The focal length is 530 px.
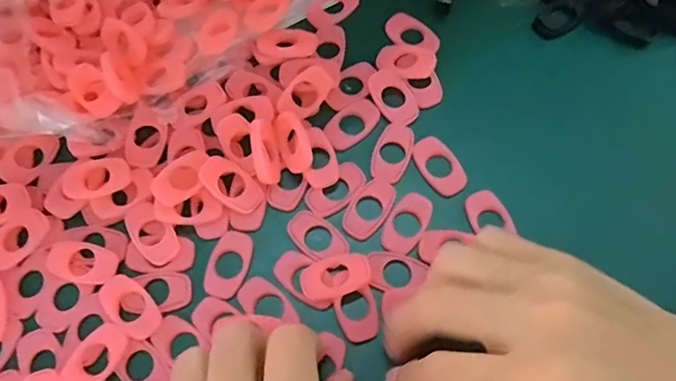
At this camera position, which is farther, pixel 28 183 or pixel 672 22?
pixel 672 22

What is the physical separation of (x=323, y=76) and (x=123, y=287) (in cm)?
14.3

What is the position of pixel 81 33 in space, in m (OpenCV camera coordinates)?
(-0.144, -0.088, 0.295)

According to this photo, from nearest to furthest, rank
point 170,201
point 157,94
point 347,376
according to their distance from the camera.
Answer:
point 347,376, point 170,201, point 157,94

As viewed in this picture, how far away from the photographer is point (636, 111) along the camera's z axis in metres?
0.58

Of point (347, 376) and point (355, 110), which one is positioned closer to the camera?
point (347, 376)

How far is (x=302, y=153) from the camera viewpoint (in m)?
0.26

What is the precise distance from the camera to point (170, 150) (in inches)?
10.54

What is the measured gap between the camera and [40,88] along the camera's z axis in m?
0.28

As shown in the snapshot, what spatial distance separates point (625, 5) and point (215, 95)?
236mm

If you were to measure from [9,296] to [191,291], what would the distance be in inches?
3.35

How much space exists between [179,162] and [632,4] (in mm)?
264

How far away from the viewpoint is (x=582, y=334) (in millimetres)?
166

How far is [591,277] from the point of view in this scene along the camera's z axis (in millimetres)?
194

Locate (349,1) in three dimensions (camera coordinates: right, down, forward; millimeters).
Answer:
(7, -110, 306)

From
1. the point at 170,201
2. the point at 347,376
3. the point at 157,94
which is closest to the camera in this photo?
the point at 347,376

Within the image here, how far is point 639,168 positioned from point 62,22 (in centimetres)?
60.4

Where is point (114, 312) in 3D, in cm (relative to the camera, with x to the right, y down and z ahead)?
(-10.2, 5.6, 24.1)

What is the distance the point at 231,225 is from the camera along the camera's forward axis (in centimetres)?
25.8

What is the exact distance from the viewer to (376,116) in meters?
0.28

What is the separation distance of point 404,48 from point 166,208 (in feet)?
0.50

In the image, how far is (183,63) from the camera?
27.8cm

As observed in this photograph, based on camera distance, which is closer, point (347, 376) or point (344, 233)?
point (347, 376)
